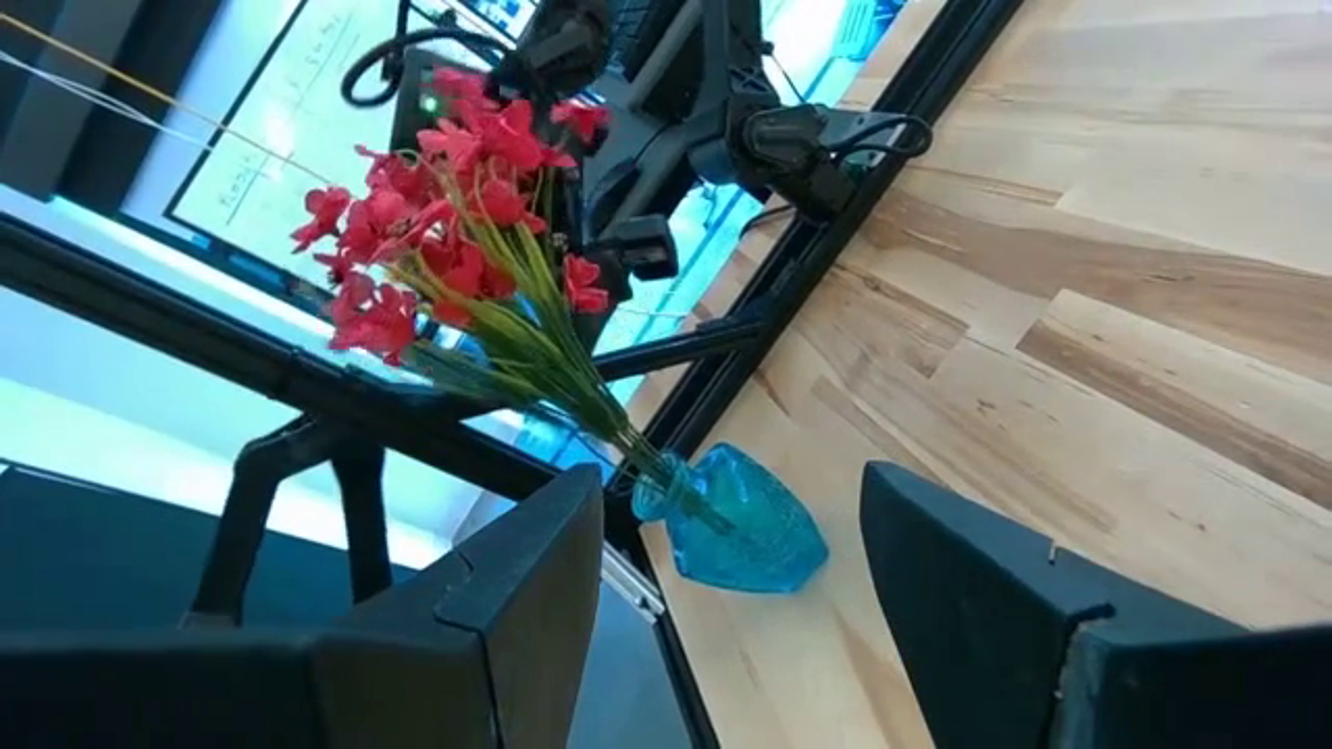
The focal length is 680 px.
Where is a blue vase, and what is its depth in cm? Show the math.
Location: (746, 541)
Opposite edges: (680, 574), (776, 478)
Size in pixels = sqrt((776 - 680)^2 + (574 - 478)^2) = 136 px
Actual size ≈ 8.2 cm
Distance from the camera = focal length * actual size / size in pixels = 680 * 8.2 / 136 = 41.0 cm
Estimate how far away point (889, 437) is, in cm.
44.9
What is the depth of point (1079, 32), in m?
0.482
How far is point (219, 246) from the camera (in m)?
2.726
